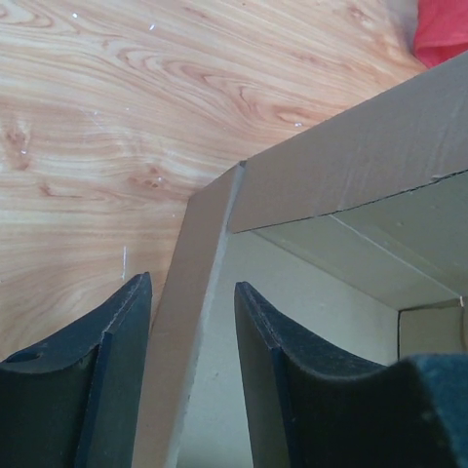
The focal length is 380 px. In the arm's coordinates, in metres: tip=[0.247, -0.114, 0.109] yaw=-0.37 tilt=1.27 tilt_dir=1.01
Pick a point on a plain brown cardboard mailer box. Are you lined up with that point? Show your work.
Plain brown cardboard mailer box: at (400, 253)
Spot straight below the gripper: (108, 314)
Error right in the image: about 0.196 m
Error up in the image: about 0.054 m
Image right, in the arm's axes = (cos(yaw), sin(yaw)) = (cos(-0.37), sin(-0.37)) = (0.932, -0.362)
Image up, in the arm's axes = (-sin(yaw), cos(yaw)) = (0.362, 0.932)
Move = error right * image right + error up * image up = 0.196 * (0.932, -0.362) + 0.054 * (0.362, 0.932) = (0.202, -0.021) m
Target = tip + move = (0.247, -0.114) + (0.202, -0.021) = (0.449, -0.135) m
Distance to move = sqrt(0.202^2 + (-0.021)^2) = 0.203 m
Lined up (within 0.02 m)? 0.203 >= 0.02, so no
